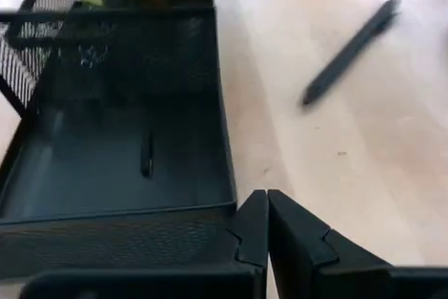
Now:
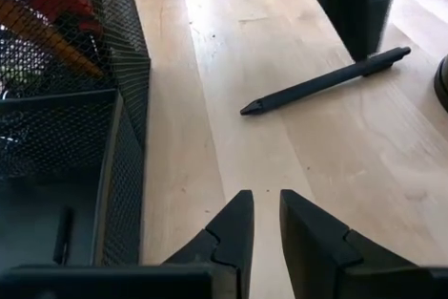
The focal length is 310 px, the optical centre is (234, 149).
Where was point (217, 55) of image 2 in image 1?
[257, 1]
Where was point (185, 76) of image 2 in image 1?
[225, 19]
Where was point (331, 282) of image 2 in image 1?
on the gripper
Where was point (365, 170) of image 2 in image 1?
[411, 117]
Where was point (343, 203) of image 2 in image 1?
[390, 146]
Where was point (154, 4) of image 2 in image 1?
out of view
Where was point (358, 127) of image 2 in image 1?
[404, 78]
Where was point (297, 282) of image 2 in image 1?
on the gripper
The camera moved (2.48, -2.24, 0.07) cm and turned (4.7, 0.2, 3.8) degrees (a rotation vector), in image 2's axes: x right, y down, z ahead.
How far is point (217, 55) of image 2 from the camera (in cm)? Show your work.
Match in image 1: (257, 1)
Lens distortion: small
Without the rotation = (257, 1) rotated by (-4.7, -0.2, -3.8) degrees = (246, 30)
Disparity in x = 246 − 217 = 29 px
Pixels from centre = 246 − 234 = 12 px
Depth = (focal length × move right − pixels from centre × move ahead) / disparity = (310 × 2.48 − 12 × 0.07) / 29 = (768.8 − 0.84) / 29 = 767.96 / 29 = 26.5 cm
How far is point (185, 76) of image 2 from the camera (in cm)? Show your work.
Match in image 1: (225, 19)
Lens distortion: small
Without the rotation = (225, 19) rotated by (-4.7, -0.2, -3.8) degrees = (217, 49)
Disparity in x = 217 − 185 = 32 px
Pixels from centre = 217 − 234 = -17 px
Depth = (focal length × move right − pixels from centre × move ahead) / disparity = (310 × 2.48 − (-17) × 0.07) / 32 = (768.8 − (-1.19)) / 32 = 769.99 / 32 = 24.1 cm
